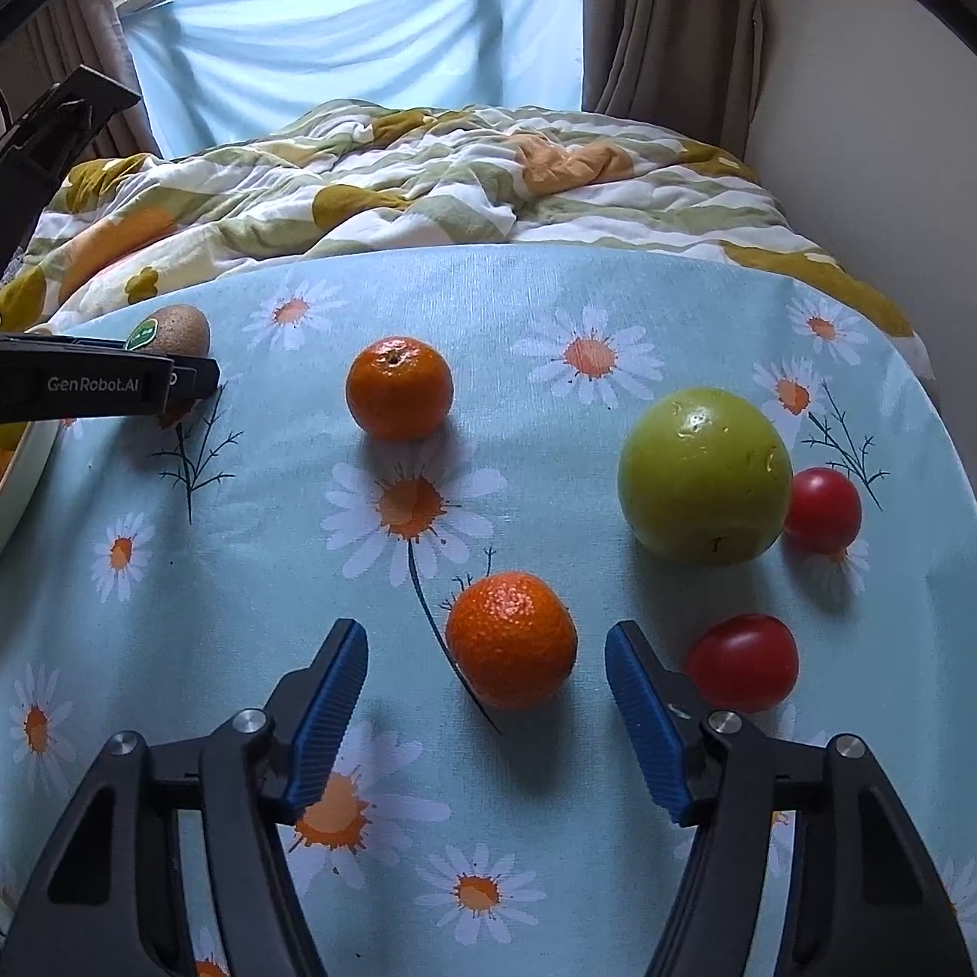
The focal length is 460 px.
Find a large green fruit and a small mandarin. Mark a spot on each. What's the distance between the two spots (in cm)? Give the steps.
Large green fruit: at (704, 475), depth ≈ 10.6 cm
Small mandarin: at (510, 639), depth ≈ 9.9 cm
Offset across the image ≈ 6.2 cm
Depth offset = 10.6 - 9.9 = 0.7 cm
Distance = sqrt(offset across the image^2 + depth offset^2) = sqrt(6.2^2 + 0.7^2) = 6.2 cm
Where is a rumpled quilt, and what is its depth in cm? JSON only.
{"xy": [406, 188], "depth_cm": 60.5}
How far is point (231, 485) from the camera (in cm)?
16.0
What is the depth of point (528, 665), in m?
0.098
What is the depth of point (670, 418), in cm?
11.6
